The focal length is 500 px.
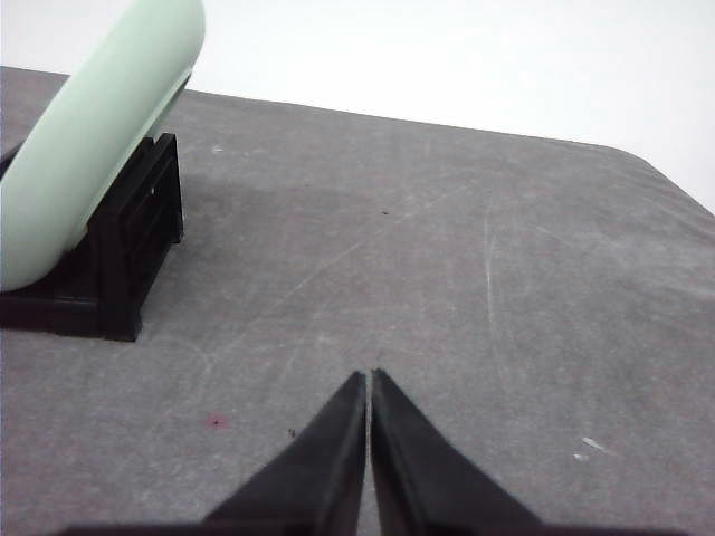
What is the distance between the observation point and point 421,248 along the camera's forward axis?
0.416 meters

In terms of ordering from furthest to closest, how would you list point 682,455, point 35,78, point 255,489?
point 35,78
point 682,455
point 255,489

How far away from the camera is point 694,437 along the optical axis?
28.5cm

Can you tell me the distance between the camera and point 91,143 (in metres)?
0.203

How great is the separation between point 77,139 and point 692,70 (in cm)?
76.0

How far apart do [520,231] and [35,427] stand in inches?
15.39

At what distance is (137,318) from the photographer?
290 mm

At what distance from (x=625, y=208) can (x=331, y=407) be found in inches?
21.33

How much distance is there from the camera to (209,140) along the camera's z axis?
54.0 centimetres

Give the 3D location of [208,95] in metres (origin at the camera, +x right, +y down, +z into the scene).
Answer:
(-0.208, -0.224, 0.664)

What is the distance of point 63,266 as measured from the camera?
274mm

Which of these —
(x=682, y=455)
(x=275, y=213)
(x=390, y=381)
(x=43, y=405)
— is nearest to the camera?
(x=390, y=381)

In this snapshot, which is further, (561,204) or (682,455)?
(561,204)

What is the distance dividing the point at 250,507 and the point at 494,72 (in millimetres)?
698

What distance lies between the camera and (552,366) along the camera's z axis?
0.318 metres

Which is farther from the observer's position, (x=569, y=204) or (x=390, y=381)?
(x=569, y=204)

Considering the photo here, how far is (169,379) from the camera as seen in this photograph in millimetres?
267

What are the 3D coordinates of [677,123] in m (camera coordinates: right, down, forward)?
(0.440, -0.203, 0.719)

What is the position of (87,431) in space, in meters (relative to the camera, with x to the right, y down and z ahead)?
(-0.129, 0.076, 0.234)

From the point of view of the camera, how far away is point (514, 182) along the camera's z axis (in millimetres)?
569

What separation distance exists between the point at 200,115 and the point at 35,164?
17.09 inches

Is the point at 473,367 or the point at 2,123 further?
the point at 2,123

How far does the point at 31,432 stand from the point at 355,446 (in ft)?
0.682
